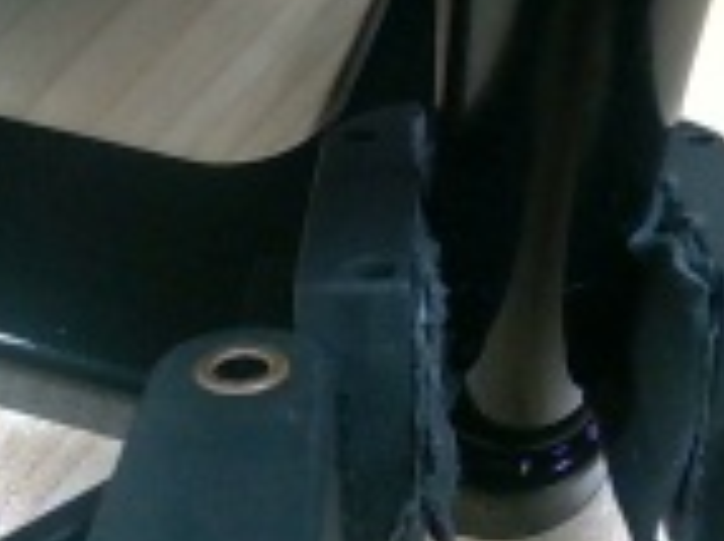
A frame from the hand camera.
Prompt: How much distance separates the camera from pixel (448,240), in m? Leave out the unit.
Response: 0.089

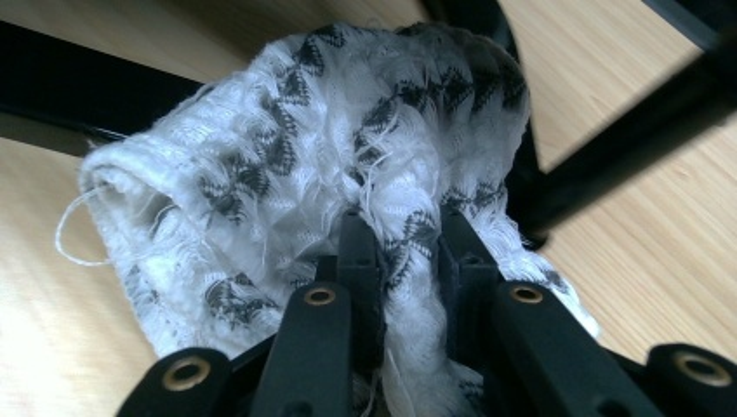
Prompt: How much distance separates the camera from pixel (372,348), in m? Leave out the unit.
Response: 0.076

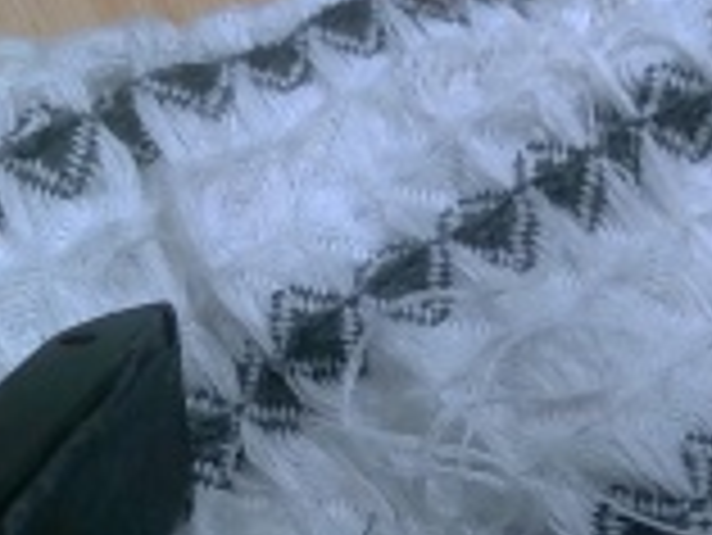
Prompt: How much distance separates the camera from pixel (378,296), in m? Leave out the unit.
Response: 0.117

